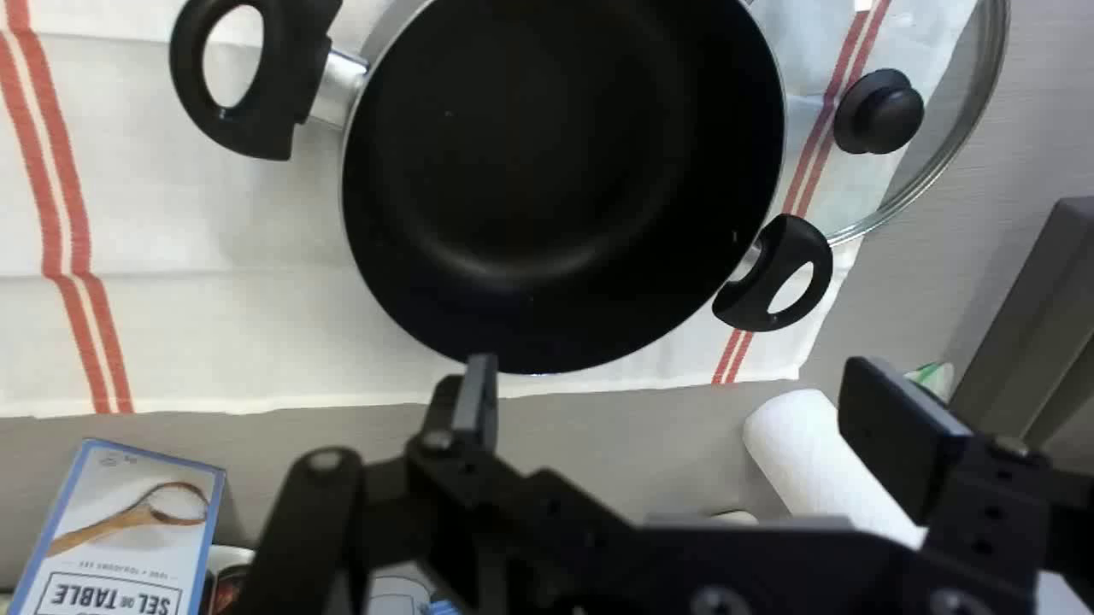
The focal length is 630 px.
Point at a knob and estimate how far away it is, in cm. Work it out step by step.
Pixel: (881, 115)
Edge pixels: (879, 69), (879, 154)
Span in pixels = 154 - 69 = 85 px
Actual span ≈ 6.2 cm
Depth = focal length * actual span / span in pixels = 630 * 6.2 / 85 = 46.0 cm
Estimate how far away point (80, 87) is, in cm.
34.4
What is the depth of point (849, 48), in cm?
44.3
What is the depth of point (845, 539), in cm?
9.5
